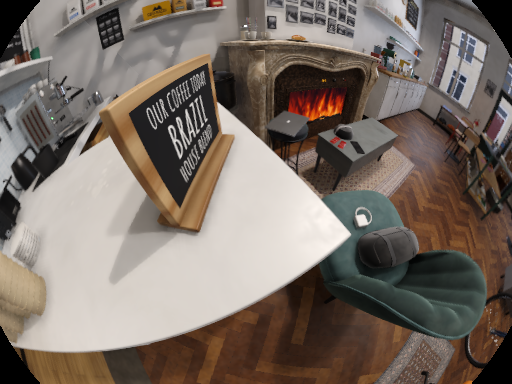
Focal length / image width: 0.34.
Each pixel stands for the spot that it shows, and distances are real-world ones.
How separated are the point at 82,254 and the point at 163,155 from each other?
22.8cm

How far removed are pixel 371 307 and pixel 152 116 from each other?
0.600 m

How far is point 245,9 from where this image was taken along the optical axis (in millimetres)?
874

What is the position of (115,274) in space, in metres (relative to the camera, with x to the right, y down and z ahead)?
(-0.178, 0.105, 0.152)

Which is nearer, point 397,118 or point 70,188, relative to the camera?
point 70,188

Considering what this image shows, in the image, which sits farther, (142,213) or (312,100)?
(312,100)

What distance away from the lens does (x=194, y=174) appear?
214mm

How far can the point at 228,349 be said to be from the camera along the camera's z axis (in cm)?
69.5

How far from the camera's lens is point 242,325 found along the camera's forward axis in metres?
0.795

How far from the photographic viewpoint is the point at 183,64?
13.9 centimetres

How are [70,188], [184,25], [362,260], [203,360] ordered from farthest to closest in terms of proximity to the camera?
[184,25] > [203,360] > [362,260] > [70,188]

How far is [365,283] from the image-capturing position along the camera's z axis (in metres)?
0.416

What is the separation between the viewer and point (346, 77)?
144.2 cm

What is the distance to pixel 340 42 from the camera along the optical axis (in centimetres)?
121.6

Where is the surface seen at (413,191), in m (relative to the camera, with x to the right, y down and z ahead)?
(1.715, -0.005, 1.345)

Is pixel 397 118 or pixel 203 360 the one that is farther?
pixel 397 118

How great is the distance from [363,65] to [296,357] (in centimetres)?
263.1

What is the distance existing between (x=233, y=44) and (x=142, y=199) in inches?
47.77

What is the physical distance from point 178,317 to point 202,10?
1.566 m

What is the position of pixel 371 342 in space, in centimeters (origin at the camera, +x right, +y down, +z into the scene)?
(72.8, 94.9, 62.2)

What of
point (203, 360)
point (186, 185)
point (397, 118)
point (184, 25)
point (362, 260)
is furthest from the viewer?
point (397, 118)

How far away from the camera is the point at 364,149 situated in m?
1.120

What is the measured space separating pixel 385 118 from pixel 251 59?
2841mm
